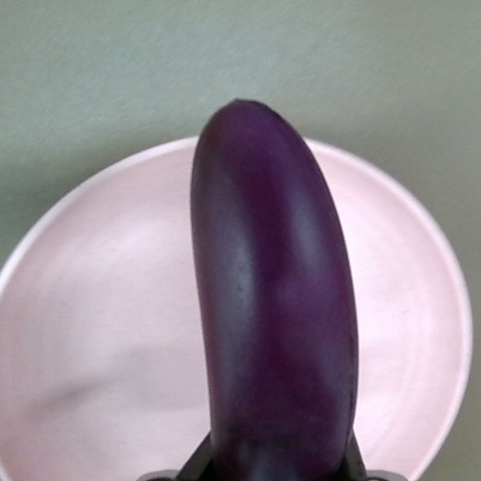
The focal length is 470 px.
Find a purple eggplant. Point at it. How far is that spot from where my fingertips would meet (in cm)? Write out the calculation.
Where the fingertips would meet: pixel (280, 449), depth ~ 16.4 cm
Purple eggplant: pixel (275, 287), depth ~ 10.1 cm
Ahead = object depth - fingertip depth = 10.1 - 16.4 = -6.3 cm
Right of the fingertips ~ 0.3 cm
Down from the fingertips ~ -5.9 cm
Straight-line distance = sqrt(ahead**2 + right**2 + down**2) = sqrt((-6.3)**2 + 0.3**2 + (-5.9)**2) = 8.6 cm
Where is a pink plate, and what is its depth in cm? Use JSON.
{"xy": [91, 391], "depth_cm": 19.1}
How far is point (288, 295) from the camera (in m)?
0.102
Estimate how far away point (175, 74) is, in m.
0.176
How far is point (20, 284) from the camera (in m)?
0.164
